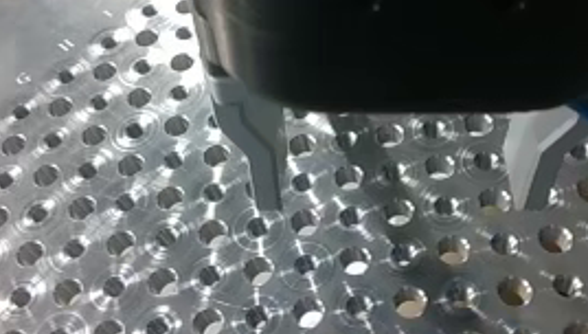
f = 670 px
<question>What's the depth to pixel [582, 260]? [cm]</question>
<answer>The camera is 17.8 cm from pixel [582, 260].</answer>
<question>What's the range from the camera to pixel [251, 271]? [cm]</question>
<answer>Approximately 19.6 cm.</answer>
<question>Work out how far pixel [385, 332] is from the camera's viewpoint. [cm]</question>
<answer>I'd estimate 17.8 cm.</answer>
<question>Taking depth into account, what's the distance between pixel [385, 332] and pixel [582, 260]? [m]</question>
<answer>My estimate is 0.058 m.</answer>
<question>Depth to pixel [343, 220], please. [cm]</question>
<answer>I'd estimate 19.9 cm.</answer>
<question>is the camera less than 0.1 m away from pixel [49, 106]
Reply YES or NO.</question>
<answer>NO.</answer>
